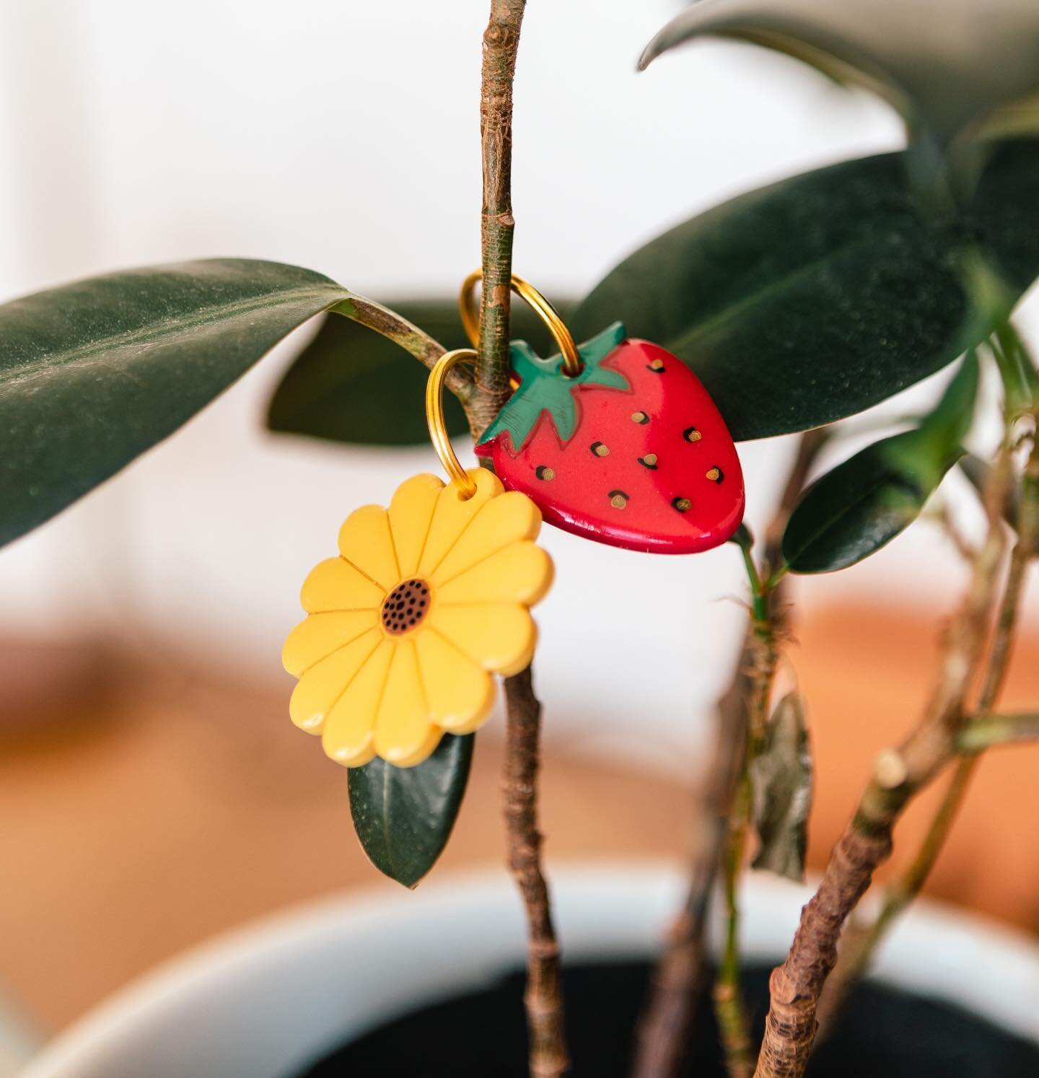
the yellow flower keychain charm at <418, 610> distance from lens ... 198mm.
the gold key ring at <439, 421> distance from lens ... 201mm.
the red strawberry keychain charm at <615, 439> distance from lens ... 202mm.
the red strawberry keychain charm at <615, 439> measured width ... 26mm.
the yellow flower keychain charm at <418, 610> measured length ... 53mm.
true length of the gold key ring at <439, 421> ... 18mm.
